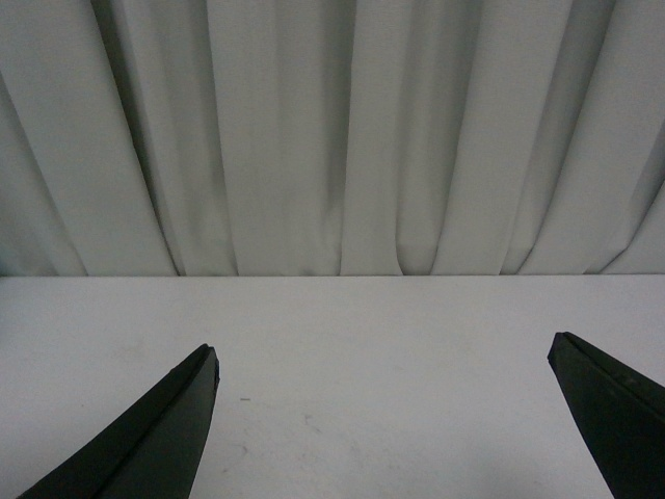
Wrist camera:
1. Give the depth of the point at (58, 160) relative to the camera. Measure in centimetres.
The point at (58, 160) sits about 48.7cm away.
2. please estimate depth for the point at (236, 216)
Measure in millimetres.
Somewhere near 537mm.
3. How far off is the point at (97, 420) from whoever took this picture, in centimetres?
39.8cm from the camera.
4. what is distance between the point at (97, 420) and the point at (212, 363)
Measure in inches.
About 15.0in, straight-line.
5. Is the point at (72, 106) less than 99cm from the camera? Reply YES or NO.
YES
